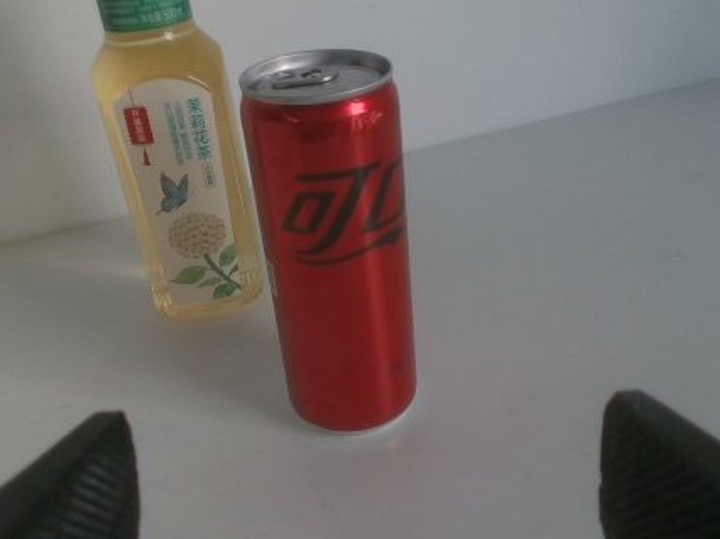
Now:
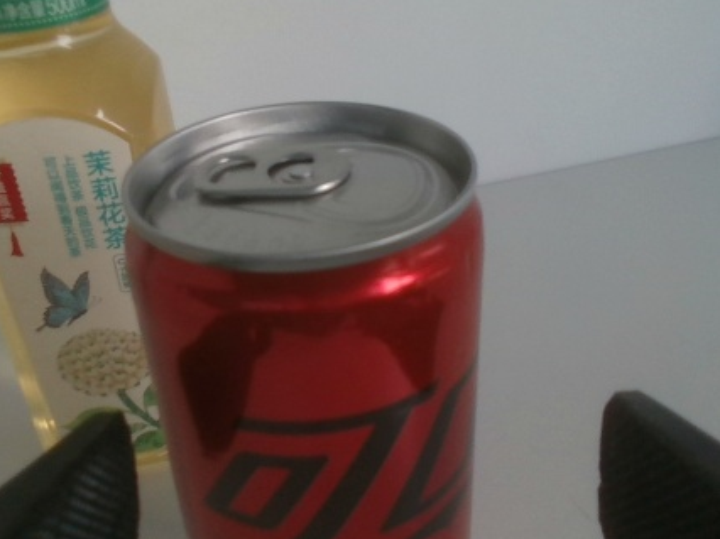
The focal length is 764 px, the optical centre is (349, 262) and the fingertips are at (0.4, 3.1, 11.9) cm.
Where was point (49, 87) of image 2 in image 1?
[164, 61]
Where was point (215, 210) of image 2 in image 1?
[280, 90]
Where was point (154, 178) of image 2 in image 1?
[253, 81]
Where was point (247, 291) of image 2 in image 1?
[297, 115]
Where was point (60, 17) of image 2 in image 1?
[169, 21]
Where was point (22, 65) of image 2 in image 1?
[148, 49]
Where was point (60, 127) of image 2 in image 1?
[172, 84]
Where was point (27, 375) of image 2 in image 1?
[148, 248]
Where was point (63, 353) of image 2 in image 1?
[172, 229]
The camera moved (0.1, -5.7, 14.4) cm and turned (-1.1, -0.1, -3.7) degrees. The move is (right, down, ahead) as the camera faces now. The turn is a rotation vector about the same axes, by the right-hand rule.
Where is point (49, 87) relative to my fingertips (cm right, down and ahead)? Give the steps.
Same point in image 1: (164, 61)
Lens distortion: small
Without the rotation = (164, 61) rotated by (1.1, 0.1, 3.7) degrees = (178, 34)
Disparity in x = 178 - 49 = 129 px
Pixels from centre = 178 - 349 = -171 px
Depth = (focal length * move right - pixels from centre * move ahead) / disparity = (764 * 0.1 - (-171) * 14.4) / 129 = (76.4 - (-2462.4)) / 129 = 2538.8 / 129 = 19.7 cm
Right of the camera = (x - centre x) * depth / focal length = (49 - 349) * 19.7 / 764 = -7.7 cm
Down from the camera = (y - centre y) * depth / focal length = (87 - 262) * 19.7 / 764 = -4.5 cm
From the fingertips = (right, down, depth) - fingertips = (-7.7, -4.5, 19.7) - (0.4, 3.1, 11.9) = (-8.1, -7.6, 7.8) cm
If I closed now, would that point be between the fingertips? no
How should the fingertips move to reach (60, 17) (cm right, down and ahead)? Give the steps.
Same point in image 1: (169, 21)
Lens distortion: small
Without the rotation = (169, 21) rotated by (1.1, 0.1, 3.7) degrees = (186, -6)
Disparity in x = 186 - 60 = 126 px
Pixels from centre = 186 - 349 = -163 px
Depth = (focal length * move right - pixels from centre * move ahead) / disparity = (764 * 0.1 - (-163) * 14.4) / 126 = (76.4 - (-2347.2)) / 126 = 2423.6 / 126 = 19.2 cm
Right of the camera = (x - centre x) * depth / focal length = (60 - 349) * 19.2 / 764 = -7.3 cm
Down from the camera = (y - centre y) * depth / focal length = (17 - 262) * 19.2 / 764 = -6.2 cm
From the fingertips = (right, down, depth) - fingertips = (-7.3, -6.2, 19.2) - (0.4, 3.1, 11.9) = (-7.7, -9.3, 7.3) cm
If I closed now, would that point be between the fingertips? no
